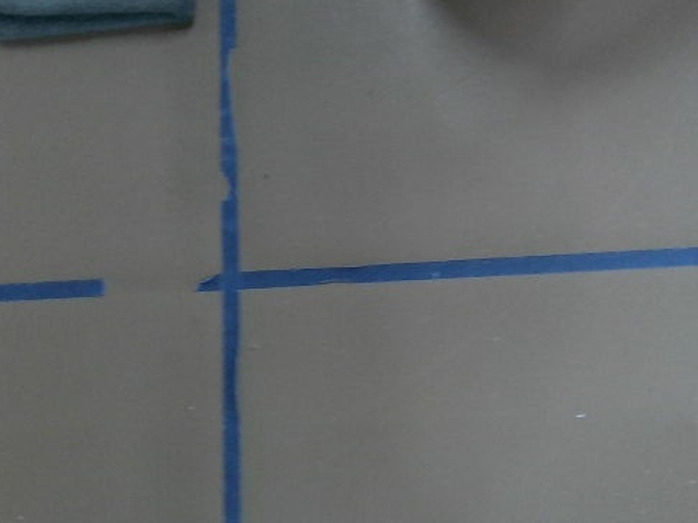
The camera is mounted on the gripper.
1. Along the viewing direction, how far away is point 667,289 (centimeters)? Roughly is fine.
35 cm
2. Can you measure point 571,276 to point 145,17 (centimeters)? Roughly is fine.
28 cm
3. Distance of point 672,387 from the lens (centimeters)? Roughly is fine.
34 cm
4. camera to point 571,276 distance pls
I need it in centimeters. Roughly is fine.
35 cm
